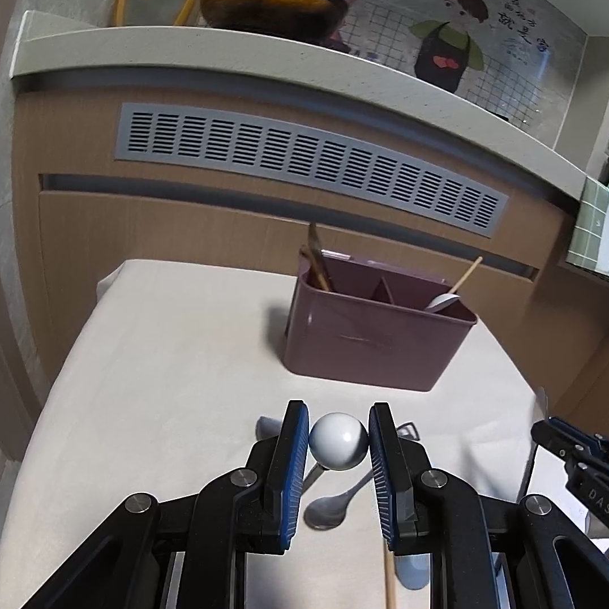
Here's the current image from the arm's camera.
If you stretched a string from the maroon utensil box at (368, 331) straight to the grey vent grille at (154, 132), how long would it be? (in millimeters)
371
Set the gripper width for the maroon utensil box at (368, 331): how wide is it? (in millimeters)
180
